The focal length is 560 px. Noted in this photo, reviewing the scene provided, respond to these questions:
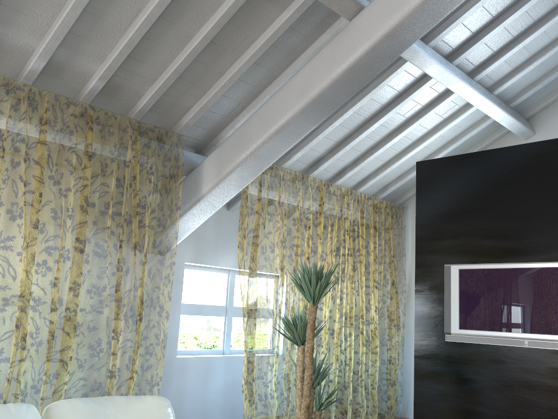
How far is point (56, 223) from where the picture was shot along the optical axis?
360 inches

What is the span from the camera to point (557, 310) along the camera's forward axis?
405 cm

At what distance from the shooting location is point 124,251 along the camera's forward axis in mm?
9392

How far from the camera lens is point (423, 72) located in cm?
505

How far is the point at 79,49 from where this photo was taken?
12.6ft

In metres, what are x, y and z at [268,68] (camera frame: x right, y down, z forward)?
(-0.08, -1.13, 4.48)

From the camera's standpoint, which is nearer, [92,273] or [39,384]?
[39,384]

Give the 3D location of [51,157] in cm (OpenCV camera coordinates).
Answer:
(-379, -87, 939)

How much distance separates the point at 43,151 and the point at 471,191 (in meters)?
11.6

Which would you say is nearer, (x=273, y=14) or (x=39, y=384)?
(x=273, y=14)

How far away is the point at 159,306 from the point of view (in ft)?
31.6

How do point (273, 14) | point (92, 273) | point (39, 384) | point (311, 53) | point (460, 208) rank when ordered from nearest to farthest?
point (273, 14)
point (311, 53)
point (460, 208)
point (39, 384)
point (92, 273)

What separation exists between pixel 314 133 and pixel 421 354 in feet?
7.43

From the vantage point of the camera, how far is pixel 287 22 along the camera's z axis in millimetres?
4028

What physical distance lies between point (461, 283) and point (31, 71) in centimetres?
364

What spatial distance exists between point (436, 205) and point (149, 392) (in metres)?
6.52

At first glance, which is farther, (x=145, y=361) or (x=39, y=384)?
(x=145, y=361)

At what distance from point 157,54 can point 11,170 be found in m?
6.00

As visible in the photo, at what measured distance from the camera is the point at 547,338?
4.06 metres

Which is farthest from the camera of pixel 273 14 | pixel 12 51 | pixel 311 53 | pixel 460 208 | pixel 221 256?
pixel 221 256

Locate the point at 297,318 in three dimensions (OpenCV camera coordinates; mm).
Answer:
(141, 811, 4157)

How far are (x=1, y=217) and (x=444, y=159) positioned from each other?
6946mm

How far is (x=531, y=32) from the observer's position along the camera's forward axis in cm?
491
